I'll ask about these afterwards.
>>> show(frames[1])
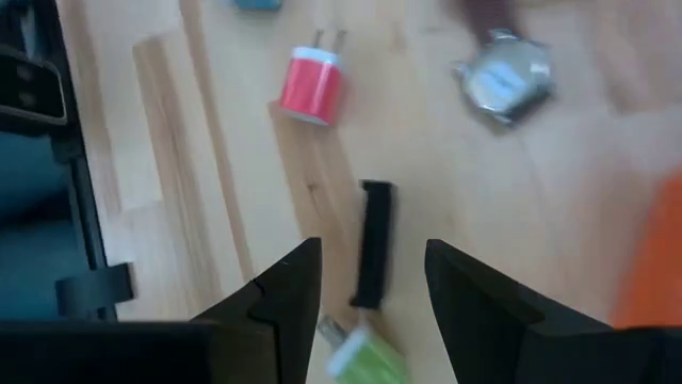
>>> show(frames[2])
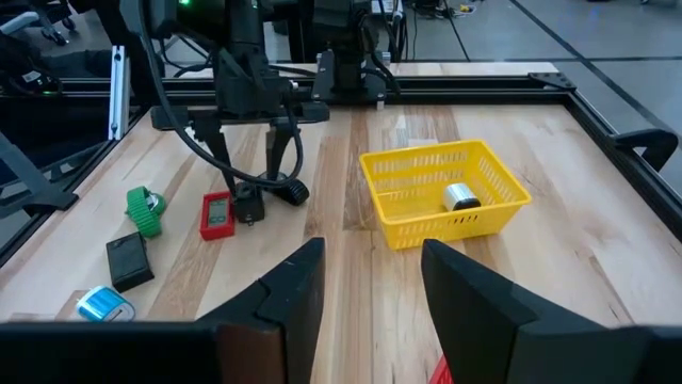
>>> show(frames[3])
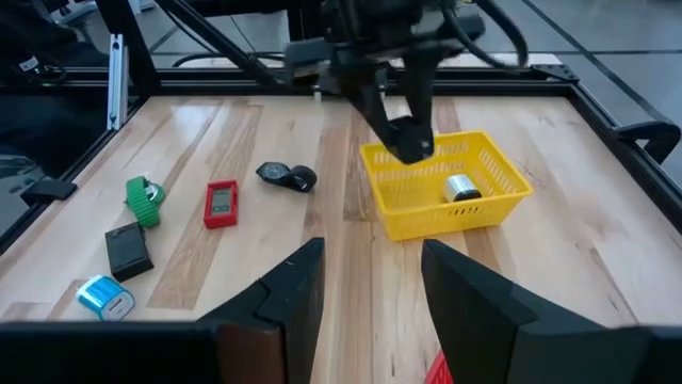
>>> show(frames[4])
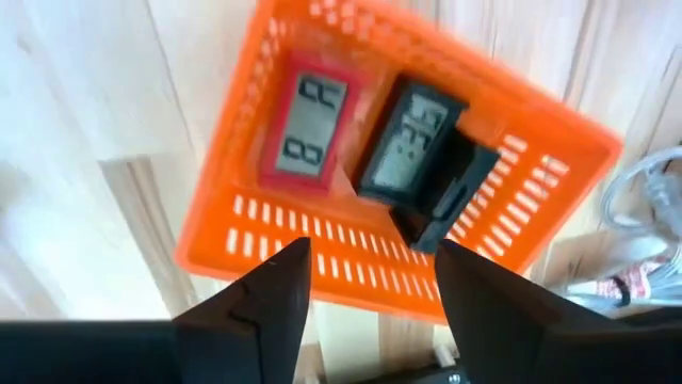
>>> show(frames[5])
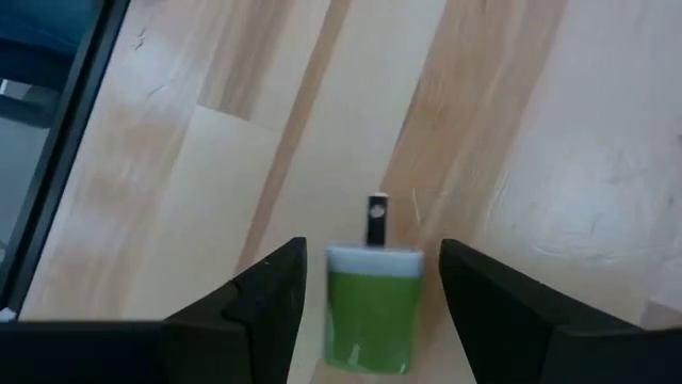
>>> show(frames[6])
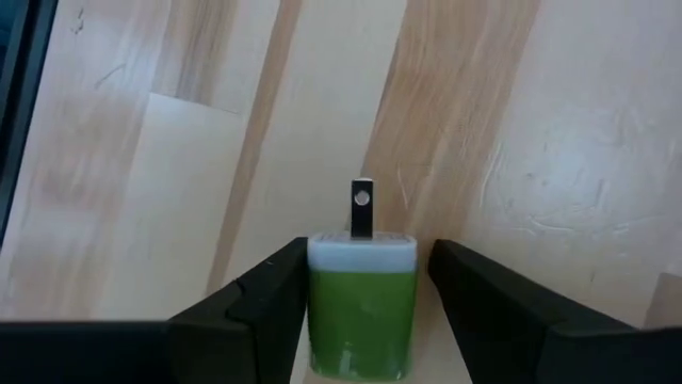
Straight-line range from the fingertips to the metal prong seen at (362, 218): 25 mm.
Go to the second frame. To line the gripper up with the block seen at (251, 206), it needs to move 112 mm left.
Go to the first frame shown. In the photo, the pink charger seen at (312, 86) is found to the left of the gripper.
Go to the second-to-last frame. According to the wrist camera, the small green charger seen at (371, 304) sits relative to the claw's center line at 7 mm down.
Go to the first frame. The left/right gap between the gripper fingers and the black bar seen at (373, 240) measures 8 mm right.
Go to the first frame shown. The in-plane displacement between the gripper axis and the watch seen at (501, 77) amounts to 70 mm right and 49 mm up.
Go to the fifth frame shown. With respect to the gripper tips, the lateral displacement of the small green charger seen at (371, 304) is 2 mm left.
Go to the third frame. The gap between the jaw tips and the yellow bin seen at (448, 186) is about 306 mm.
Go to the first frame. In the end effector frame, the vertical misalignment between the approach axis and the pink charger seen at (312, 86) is 44 mm up.
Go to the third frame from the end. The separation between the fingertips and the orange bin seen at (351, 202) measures 85 mm.
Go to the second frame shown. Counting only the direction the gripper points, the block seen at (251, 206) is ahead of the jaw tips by 267 mm.
